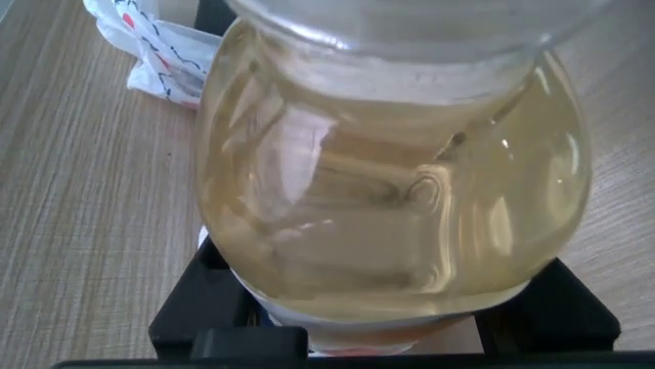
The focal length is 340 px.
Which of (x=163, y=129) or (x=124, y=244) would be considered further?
(x=163, y=129)

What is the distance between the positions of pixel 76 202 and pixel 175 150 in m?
0.077

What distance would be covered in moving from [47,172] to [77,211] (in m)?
0.033

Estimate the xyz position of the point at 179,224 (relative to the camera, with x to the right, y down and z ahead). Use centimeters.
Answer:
(-10.1, 2.8, 23.0)

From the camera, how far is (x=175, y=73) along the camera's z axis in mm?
256

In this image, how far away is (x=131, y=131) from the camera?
0.252 m

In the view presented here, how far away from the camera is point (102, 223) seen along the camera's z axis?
0.678 feet

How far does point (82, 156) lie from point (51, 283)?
0.285 feet

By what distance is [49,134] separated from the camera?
0.725 feet

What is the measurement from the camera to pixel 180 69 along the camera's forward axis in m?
0.258

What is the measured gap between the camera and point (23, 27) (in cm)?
25.8

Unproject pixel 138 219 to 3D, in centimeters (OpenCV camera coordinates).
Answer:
(-12.3, 2.4, 21.9)

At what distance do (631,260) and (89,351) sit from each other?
0.396 m

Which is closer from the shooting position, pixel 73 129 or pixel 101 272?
pixel 101 272

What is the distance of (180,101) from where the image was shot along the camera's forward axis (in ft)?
0.891

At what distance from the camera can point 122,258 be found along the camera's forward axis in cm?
20.2

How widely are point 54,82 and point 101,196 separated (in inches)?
4.04

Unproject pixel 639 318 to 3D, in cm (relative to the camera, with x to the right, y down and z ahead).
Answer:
(25.6, 11.0, 27.3)

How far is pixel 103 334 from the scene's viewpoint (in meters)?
0.177

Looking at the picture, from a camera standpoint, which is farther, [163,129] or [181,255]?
[163,129]
